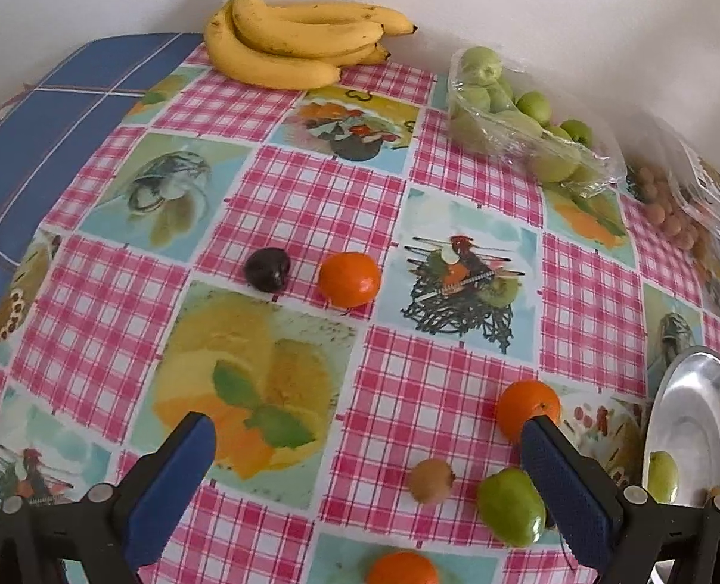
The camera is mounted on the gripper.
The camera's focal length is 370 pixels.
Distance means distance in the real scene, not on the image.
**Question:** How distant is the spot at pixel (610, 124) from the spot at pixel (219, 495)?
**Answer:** Roughly 54.6cm.

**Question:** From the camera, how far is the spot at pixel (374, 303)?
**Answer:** About 23.7cm from the camera.

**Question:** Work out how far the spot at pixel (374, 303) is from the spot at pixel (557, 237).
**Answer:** My estimate is 17.9cm.

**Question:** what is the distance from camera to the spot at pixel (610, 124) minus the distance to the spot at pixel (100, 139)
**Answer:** The spot at pixel (610, 124) sits 7.5cm further back.

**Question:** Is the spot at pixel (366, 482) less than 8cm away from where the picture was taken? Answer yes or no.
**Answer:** No

